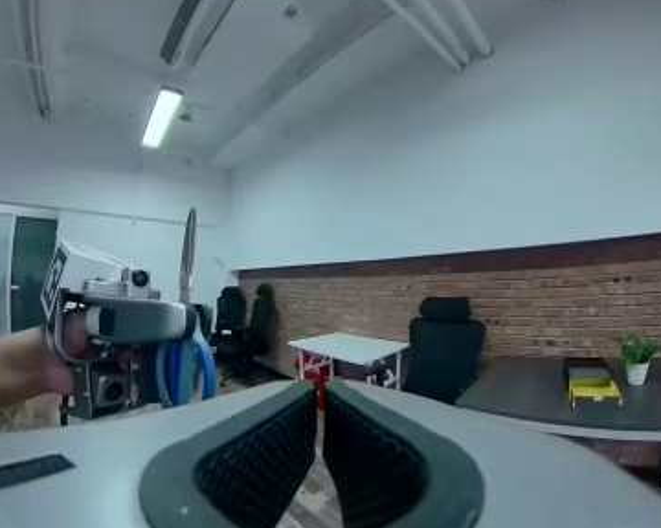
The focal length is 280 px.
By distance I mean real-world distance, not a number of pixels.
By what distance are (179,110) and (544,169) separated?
2992 mm

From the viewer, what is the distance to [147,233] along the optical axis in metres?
3.321

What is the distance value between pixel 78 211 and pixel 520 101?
4.559 meters

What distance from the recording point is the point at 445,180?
66.96 inches

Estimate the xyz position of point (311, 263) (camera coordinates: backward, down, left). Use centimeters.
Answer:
(-268.9, -0.7, 18.7)

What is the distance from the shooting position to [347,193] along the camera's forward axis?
7.654 feet

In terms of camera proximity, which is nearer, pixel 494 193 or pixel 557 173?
pixel 557 173

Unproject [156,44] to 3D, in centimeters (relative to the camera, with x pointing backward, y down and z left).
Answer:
(-172.5, -188.3, 150.7)

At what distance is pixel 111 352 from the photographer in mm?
207

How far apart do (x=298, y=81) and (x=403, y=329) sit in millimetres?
2311

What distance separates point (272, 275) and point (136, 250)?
6.207ft

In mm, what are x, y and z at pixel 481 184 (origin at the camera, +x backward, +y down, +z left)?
(-1528, -473, -926)

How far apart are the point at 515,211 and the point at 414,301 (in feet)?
3.094

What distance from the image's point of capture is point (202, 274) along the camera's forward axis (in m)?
3.839

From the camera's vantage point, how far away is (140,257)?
3262 mm

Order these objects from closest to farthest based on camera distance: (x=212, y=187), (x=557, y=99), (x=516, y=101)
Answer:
(x=557, y=99) → (x=516, y=101) → (x=212, y=187)

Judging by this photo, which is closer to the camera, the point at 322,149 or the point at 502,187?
the point at 502,187

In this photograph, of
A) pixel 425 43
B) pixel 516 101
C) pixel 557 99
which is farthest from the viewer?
pixel 425 43

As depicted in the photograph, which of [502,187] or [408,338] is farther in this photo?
[408,338]

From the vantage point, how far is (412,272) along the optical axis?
203.9 cm

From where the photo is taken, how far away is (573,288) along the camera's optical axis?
1.260 meters

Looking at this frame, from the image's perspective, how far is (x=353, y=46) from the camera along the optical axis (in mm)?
1776

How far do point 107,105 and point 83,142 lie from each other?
27.02 inches
